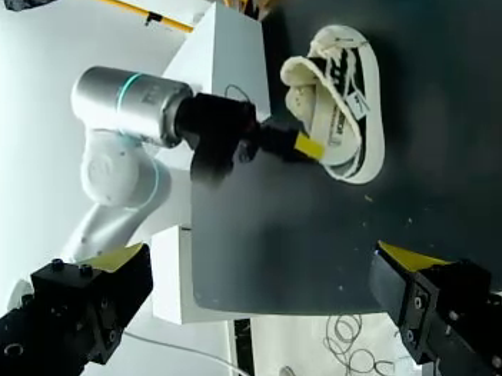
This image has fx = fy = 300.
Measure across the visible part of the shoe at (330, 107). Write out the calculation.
True span ≈ 12.6 cm
Edge pixels: (294, 115), (380, 97)
Span in pixels = √((380 - 294)² + (115 - 97)²) = 88 px
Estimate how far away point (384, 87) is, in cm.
41.2
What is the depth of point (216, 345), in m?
1.516
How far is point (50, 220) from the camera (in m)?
1.222
